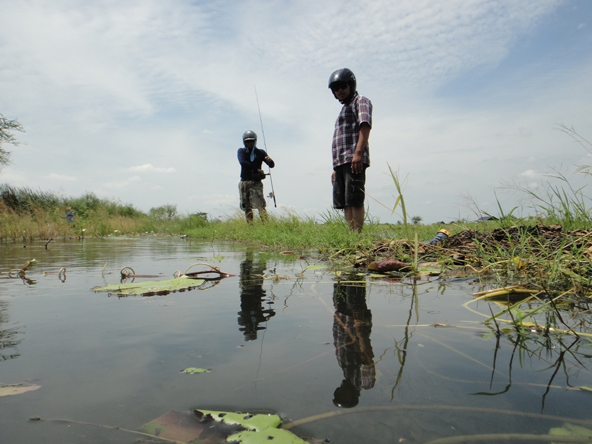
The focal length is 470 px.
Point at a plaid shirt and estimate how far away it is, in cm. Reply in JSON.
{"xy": [351, 130], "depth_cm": 462.9}
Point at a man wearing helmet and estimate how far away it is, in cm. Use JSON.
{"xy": [350, 148], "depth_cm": 461.0}
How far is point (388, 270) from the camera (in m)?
3.021
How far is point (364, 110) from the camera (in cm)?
439.3
